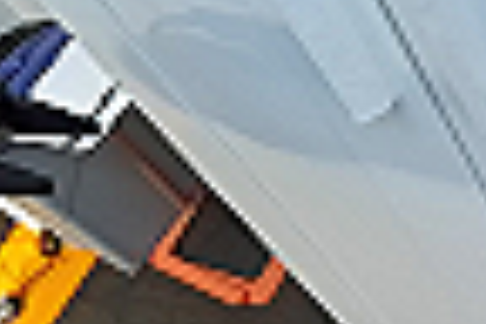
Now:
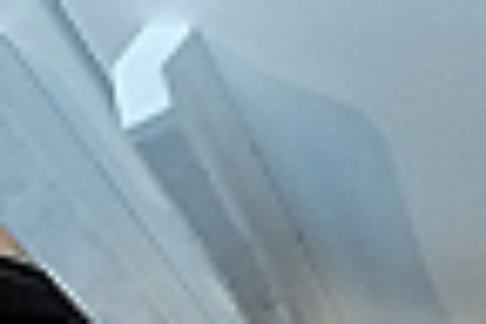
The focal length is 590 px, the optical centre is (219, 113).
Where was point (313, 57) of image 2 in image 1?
out of view
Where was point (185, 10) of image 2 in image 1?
out of view
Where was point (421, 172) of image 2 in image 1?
out of view
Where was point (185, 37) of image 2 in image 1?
out of view
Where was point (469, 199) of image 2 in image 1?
out of view
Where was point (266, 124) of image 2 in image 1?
out of view
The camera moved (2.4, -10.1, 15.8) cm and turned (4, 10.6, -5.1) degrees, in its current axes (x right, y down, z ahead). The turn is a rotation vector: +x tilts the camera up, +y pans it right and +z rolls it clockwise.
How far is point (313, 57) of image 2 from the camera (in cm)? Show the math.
In image 1: out of view, so can't triangulate
Depth by eye ≈ 11.1 cm
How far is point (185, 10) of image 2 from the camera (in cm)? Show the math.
In image 1: out of view, so can't triangulate
Depth by eye ≈ 12.0 cm
